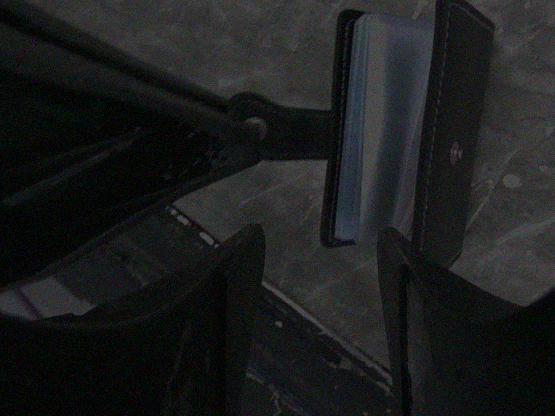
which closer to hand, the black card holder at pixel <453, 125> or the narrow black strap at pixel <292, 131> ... the narrow black strap
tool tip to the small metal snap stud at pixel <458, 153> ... 6.2 centimetres
